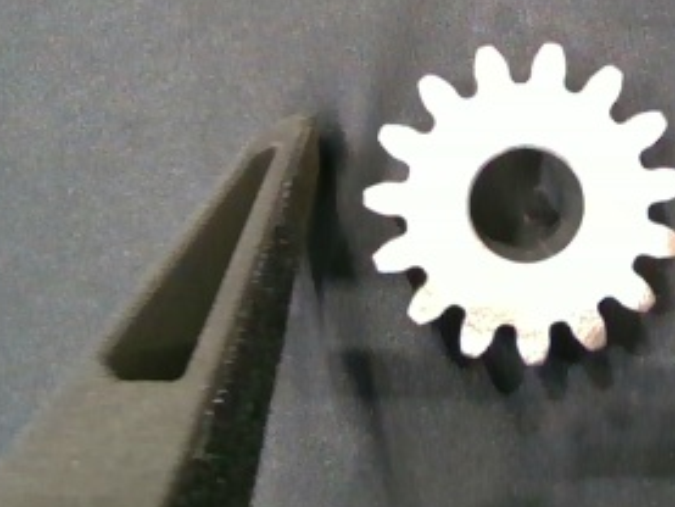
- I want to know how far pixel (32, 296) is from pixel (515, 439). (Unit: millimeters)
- 80 millimeters
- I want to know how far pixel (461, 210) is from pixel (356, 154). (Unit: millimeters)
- 26 millimeters
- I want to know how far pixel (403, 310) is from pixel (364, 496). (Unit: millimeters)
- 31 millimeters
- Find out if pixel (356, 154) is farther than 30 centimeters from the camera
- Nope
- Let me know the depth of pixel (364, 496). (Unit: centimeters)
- 13.3 centimeters
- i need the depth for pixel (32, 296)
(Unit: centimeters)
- 13.6 centimeters
